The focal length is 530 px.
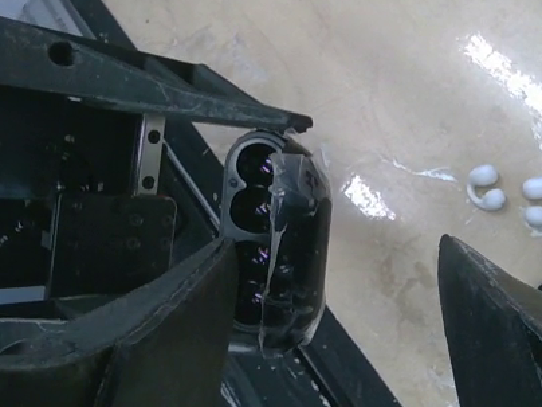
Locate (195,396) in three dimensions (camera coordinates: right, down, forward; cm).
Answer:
(-1.5, 3.8, 10.8)

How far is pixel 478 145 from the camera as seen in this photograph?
0.320m

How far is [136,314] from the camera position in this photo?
0.093m

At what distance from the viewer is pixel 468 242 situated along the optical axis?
0.316 m

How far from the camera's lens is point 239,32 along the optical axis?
45.8cm

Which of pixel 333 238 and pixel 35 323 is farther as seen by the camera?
pixel 333 238

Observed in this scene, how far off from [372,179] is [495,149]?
0.283 feet

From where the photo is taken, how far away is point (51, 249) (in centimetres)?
20.7

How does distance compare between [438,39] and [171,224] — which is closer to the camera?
[171,224]

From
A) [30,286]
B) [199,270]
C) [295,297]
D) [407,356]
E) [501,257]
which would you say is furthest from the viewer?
[407,356]

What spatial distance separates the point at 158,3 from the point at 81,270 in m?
0.386

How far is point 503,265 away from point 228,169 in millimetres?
209

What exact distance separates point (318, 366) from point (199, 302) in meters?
0.276

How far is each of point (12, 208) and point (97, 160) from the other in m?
0.036

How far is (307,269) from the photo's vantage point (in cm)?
15.0

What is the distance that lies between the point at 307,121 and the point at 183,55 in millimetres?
352

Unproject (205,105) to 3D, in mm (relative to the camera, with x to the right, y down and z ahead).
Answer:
(-20, -31, 172)

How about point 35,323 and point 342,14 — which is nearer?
point 35,323

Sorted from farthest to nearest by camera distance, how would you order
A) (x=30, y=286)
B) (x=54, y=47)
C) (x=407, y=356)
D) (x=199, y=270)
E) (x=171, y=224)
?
1. (x=407, y=356)
2. (x=171, y=224)
3. (x=30, y=286)
4. (x=54, y=47)
5. (x=199, y=270)

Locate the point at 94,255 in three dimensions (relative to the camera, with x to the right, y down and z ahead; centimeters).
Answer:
(-6.8, 2.0, 21.7)

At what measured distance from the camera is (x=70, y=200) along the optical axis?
20.7 cm

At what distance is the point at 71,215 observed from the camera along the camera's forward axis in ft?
0.684

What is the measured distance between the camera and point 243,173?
0.164 meters
